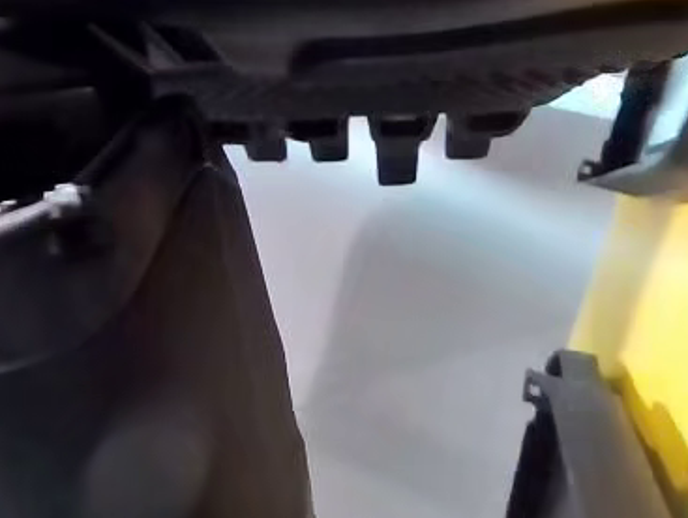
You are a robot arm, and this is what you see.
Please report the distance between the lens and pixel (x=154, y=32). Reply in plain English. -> It's 7.5 centimeters away.
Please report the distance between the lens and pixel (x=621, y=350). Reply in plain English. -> It's 17.7 centimeters away.
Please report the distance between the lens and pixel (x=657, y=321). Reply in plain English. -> It's 16.6 centimeters away.
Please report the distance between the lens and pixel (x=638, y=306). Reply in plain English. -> It's 17.3 centimeters away.
